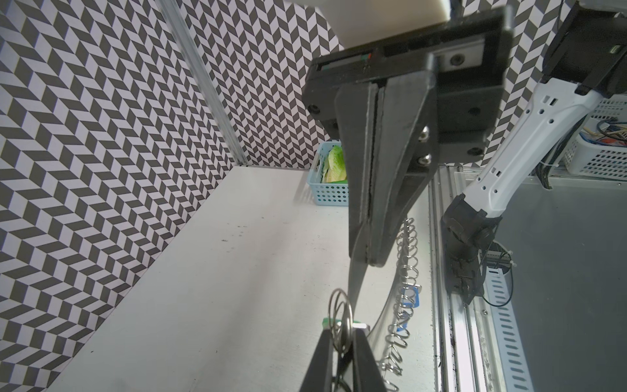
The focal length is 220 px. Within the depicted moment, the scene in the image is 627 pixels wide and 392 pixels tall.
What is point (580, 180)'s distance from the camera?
1.975 ft

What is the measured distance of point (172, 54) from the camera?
567 millimetres

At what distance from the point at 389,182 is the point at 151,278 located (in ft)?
2.136

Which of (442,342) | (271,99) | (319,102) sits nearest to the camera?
(319,102)

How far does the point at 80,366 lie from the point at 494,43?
0.749 metres

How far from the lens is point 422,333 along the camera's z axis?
0.407 m

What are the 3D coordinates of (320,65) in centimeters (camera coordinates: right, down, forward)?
(-0.7, -8.1, 13.0)

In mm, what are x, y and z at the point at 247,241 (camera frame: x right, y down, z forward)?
(-226, 78, 580)

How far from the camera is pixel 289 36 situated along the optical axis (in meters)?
0.541

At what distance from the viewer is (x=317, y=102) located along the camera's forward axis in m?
0.129

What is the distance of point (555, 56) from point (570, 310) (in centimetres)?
40.5

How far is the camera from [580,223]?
51.4 cm

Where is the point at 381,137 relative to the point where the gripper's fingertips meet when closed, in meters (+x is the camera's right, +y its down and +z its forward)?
(0.022, -0.082, 0.004)

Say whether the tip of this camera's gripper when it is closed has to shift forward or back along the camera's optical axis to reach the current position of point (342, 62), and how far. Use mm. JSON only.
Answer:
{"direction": "forward", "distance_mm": 25}

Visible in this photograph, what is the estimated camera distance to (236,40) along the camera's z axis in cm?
57.4

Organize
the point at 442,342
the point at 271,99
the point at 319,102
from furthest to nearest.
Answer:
the point at 271,99 → the point at 442,342 → the point at 319,102

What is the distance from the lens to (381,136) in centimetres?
10.0

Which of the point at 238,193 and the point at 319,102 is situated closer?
the point at 319,102

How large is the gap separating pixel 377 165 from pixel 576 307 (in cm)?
55.6

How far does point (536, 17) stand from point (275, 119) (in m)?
0.645

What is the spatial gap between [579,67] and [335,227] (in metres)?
0.477

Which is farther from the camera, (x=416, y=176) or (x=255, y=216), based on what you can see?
(x=255, y=216)

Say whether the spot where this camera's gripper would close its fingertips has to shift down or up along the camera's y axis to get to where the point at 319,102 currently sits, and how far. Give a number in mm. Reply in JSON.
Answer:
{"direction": "up", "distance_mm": 110}

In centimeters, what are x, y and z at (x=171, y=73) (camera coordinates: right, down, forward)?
(-42.0, -33.3, 57.0)

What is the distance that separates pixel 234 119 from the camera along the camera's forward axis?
0.740m

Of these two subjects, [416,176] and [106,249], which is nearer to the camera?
[416,176]

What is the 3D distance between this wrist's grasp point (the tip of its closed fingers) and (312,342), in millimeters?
364
